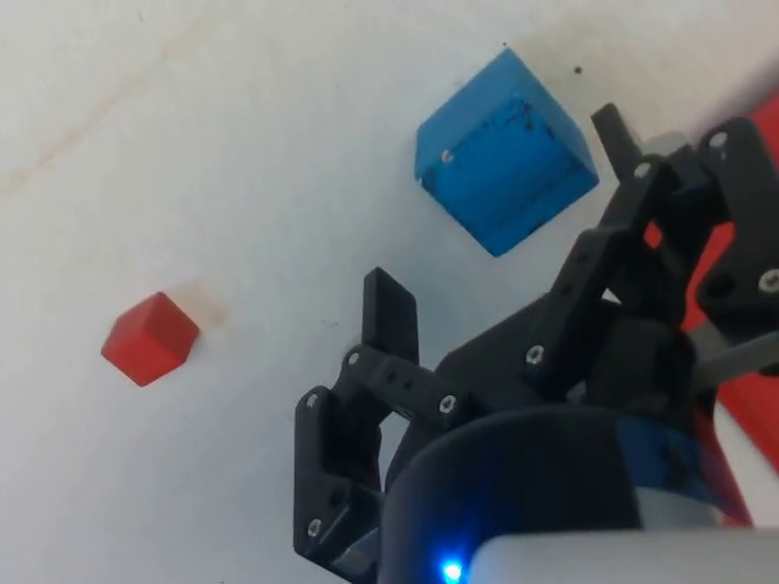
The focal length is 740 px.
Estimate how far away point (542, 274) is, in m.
0.355
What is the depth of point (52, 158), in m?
0.331
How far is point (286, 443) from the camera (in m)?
0.431
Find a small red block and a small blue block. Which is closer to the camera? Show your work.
Small red block: at (150, 341), depth: about 35.2 cm
Small blue block: at (504, 158), depth: about 26.9 cm
Comparison: 26.9 < 35.2
Closer to the camera: small blue block
